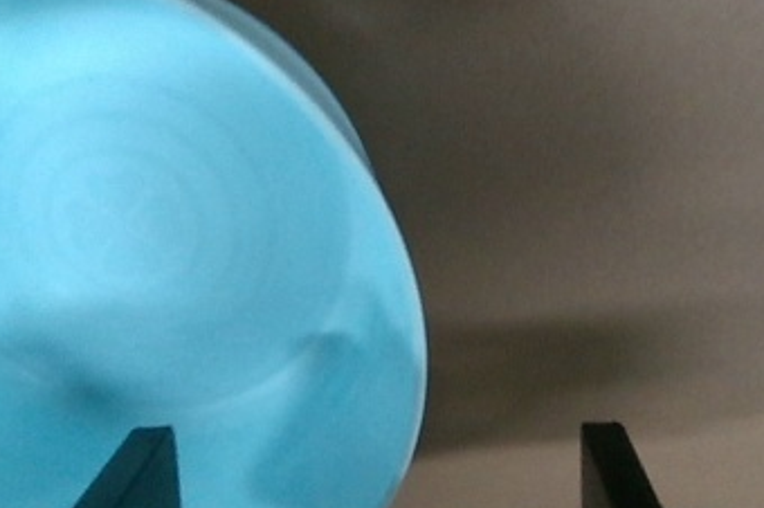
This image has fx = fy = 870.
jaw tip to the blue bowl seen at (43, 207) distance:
8.1 centimetres.
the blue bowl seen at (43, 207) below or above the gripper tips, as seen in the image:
Above.
